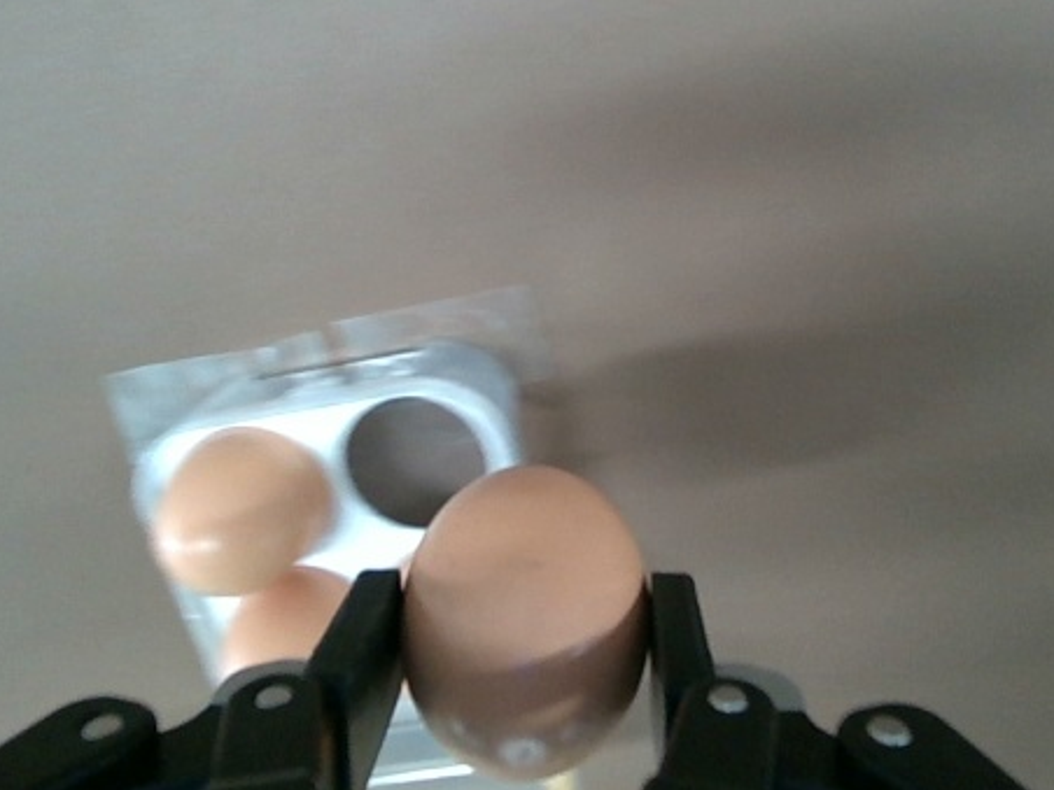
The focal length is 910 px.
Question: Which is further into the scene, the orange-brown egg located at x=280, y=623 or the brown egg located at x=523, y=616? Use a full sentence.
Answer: From the camera's viewpoint, the farther of the orange-brown egg located at x=280, y=623 and the brown egg located at x=523, y=616 is the orange-brown egg.

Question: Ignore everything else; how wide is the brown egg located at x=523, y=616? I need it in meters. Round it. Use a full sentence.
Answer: From the image, the width of the brown egg located at x=523, y=616 is estimated at 0.04 m.

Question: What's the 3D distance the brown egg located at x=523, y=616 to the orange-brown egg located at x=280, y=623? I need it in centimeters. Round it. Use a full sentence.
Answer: The vector from the brown egg located at x=523, y=616 to the orange-brown egg located at x=280, y=623 has a length of 11 cm.

